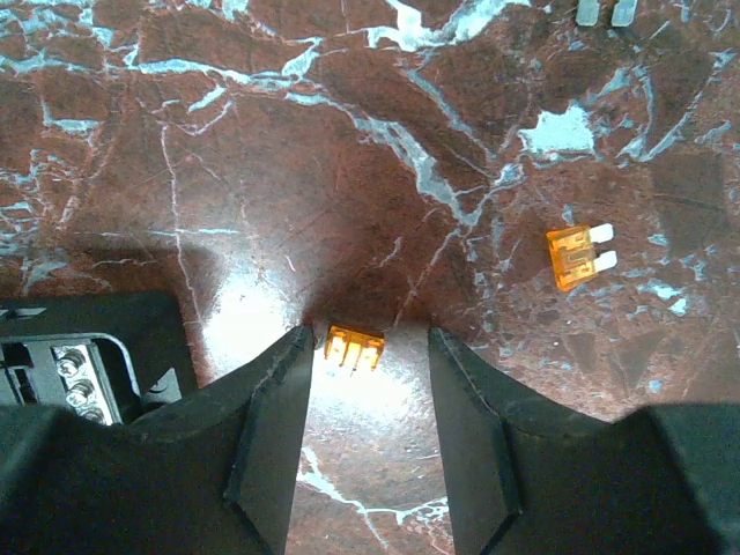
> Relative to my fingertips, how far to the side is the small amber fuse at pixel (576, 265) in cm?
From here, 6.8 cm right.
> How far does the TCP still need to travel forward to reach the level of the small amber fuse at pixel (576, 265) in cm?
1.1 cm along the approach axis.
